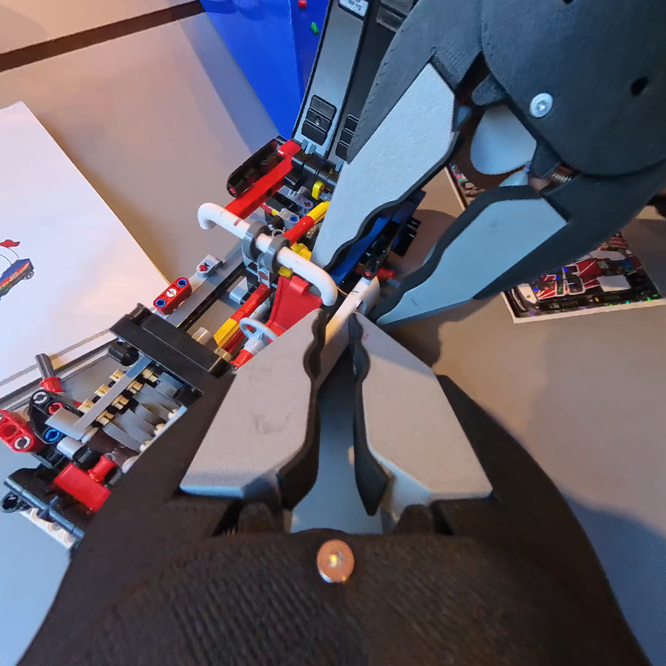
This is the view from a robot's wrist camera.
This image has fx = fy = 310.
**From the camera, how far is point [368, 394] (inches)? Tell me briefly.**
The range from the camera to point [368, 394] is 3.5 in.

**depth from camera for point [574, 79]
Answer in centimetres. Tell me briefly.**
The distance between the lens and point [574, 79] is 9.0 cm.

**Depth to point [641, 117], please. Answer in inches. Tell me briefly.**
The z-distance from the camera to point [641, 117] is 3.5 in.

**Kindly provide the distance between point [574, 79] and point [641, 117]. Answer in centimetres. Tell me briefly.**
The real-world distance between point [574, 79] and point [641, 117] is approximately 2.1 cm.

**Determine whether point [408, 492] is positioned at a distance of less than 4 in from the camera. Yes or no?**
Yes

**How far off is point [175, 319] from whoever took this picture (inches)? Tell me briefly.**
The camera sees point [175, 319] at a depth of 6.6 in.

